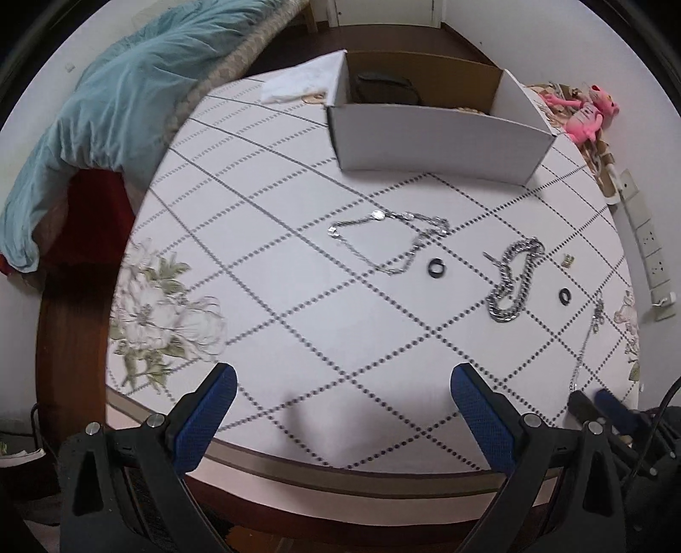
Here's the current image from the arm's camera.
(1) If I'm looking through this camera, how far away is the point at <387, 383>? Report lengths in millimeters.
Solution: 159
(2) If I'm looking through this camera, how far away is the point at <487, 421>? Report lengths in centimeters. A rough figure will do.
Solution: 7
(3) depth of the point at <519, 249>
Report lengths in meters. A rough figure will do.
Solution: 0.17
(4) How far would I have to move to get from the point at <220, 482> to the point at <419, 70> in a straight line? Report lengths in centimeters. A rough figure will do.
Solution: 42
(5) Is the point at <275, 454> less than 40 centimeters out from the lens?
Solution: Yes.
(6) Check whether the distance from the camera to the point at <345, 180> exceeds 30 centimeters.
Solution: No.
